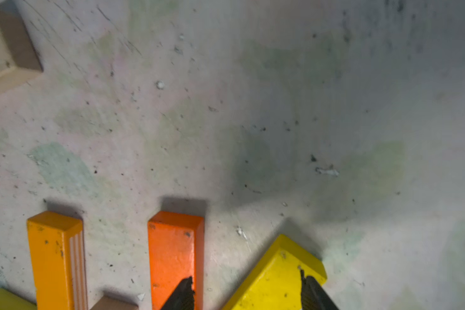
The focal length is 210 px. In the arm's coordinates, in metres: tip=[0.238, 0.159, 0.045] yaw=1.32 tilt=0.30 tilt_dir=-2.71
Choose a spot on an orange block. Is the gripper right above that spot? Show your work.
Orange block: at (174, 250)
Spot straight below the gripper: (253, 243)
Gap right in the picture ≈ -0.042 m
Gap up in the picture ≈ 0.000 m
Picture right, in the arm's axes = (cos(yaw), sin(yaw)) = (cos(1.32), sin(1.32)) = (0.248, 0.969)
Picture up, in the arm's axes = (-sin(yaw), cos(yaw)) = (-0.969, 0.248)
Move = gap right * picture right + gap up * picture up = -0.042 * (0.248, 0.969) + 0.000 * (-0.969, 0.248) = (-0.010, -0.041) m
Goal = tip + move = (0.238, 0.159) + (-0.010, -0.041) = (0.228, 0.118) m
Length of the move = sqrt((-0.010)^2 + (-0.041)^2) = 0.042 m
Lined up (within 0.02 m)? 0.042 >= 0.02, so no
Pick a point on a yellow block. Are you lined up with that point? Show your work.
Yellow block: at (265, 297)
Spot straight below the gripper: (253, 243)
Gap right in the picture ≈ 0.009 m
Gap up in the picture ≈ -0.023 m
Picture right, in the arm's axes = (cos(yaw), sin(yaw)) = (cos(1.32), sin(1.32)) = (0.248, 0.969)
Picture up, in the arm's axes = (-sin(yaw), cos(yaw)) = (-0.969, 0.248)
Move = gap right * picture right + gap up * picture up = 0.009 * (0.248, 0.969) + (-0.023) * (-0.969, 0.248) = (0.025, 0.003) m
Goal = tip + move = (0.238, 0.159) + (0.025, 0.003) = (0.263, 0.162) m
Length of the move = sqrt(0.025^2 + 0.003^2) = 0.025 m
Lined up (within 0.02 m)? 0.025 >= 0.02, so no
